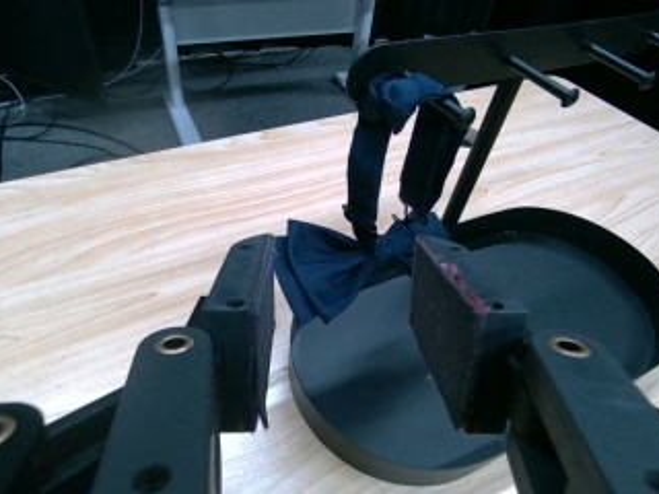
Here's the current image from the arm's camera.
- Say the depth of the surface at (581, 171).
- around 20 inches
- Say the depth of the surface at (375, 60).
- around 7 inches
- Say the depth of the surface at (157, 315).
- around 12 inches
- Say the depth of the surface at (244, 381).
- around 3 inches
